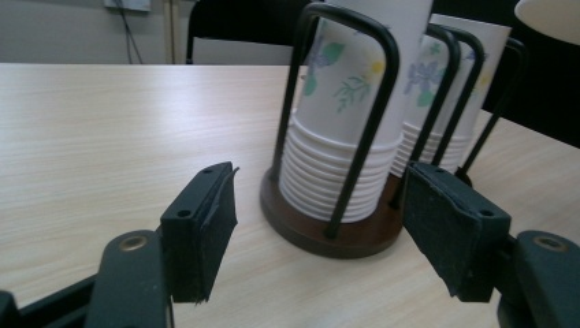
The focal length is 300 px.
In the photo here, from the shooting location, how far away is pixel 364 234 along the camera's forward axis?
7.30 inches

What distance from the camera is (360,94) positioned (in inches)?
5.97

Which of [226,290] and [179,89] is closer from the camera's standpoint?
[226,290]

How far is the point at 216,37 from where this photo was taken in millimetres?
952

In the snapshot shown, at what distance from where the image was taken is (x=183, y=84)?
40.3 centimetres

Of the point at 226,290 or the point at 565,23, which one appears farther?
the point at 565,23

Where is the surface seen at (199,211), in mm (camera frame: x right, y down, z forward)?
(-22, 12, 72)

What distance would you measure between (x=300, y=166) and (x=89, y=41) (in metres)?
1.439

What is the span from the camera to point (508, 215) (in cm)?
6.5

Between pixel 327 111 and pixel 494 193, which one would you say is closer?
pixel 327 111

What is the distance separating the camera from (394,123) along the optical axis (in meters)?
0.165

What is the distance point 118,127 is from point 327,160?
0.213m

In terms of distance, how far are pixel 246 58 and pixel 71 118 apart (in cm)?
134.0

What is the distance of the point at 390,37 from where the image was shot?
11.9cm

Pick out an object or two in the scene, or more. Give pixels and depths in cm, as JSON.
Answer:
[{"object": "holder", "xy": [328, 231], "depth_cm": 17.6}]

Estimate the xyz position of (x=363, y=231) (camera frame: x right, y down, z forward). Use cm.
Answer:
(4.7, 4.3, 18.7)

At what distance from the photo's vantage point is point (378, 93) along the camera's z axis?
0.428ft

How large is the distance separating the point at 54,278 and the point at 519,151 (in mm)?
482
